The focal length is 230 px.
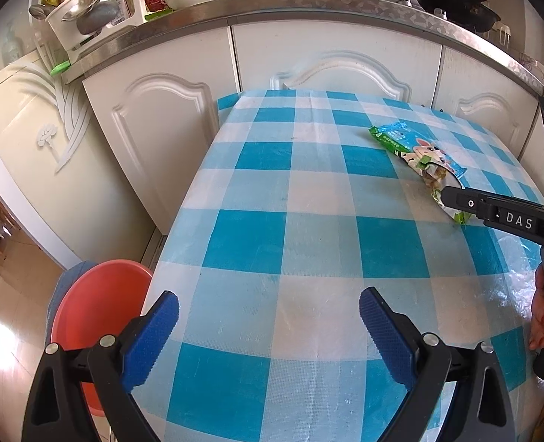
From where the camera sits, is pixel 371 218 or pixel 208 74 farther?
pixel 208 74

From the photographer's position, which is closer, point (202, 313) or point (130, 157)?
point (202, 313)

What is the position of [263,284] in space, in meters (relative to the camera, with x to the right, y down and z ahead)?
(-0.005, 0.042, 0.146)

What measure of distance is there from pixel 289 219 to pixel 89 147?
675mm

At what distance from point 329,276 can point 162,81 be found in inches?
19.18

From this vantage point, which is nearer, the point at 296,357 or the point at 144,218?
the point at 296,357

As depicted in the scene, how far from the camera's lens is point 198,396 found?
0.099m

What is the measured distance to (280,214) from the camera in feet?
0.606

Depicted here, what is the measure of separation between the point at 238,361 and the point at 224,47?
462 millimetres

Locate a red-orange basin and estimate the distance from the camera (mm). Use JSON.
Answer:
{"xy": [99, 313], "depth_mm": 269}

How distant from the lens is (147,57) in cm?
33.0

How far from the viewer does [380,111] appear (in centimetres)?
32.3

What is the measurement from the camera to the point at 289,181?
210 mm

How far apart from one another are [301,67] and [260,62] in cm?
7.6

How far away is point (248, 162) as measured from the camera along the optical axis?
0.235 meters

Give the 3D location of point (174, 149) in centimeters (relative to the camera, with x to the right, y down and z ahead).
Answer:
(-24.1, -18.0, 51.7)

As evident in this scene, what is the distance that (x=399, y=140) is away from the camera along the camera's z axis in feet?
0.766

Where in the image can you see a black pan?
(455, 2)

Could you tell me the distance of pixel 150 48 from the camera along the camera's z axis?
31.5 centimetres

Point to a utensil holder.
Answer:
(64,29)
